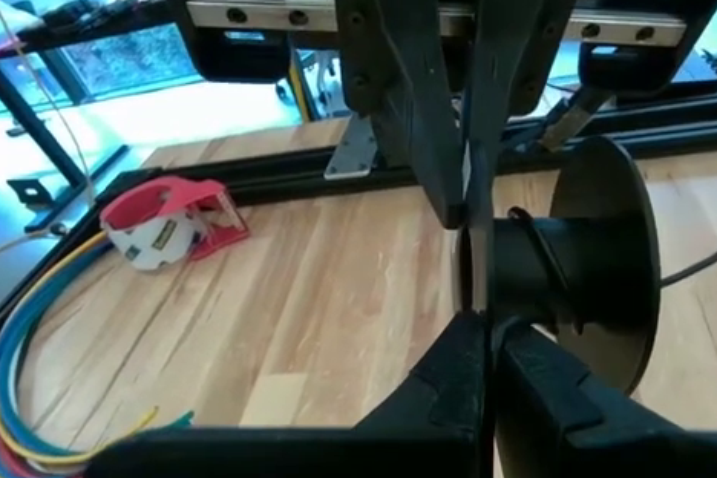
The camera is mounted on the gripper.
> Do you know how wide the red tape dispenser is (centimeters)?
It's about 12.0 cm across.
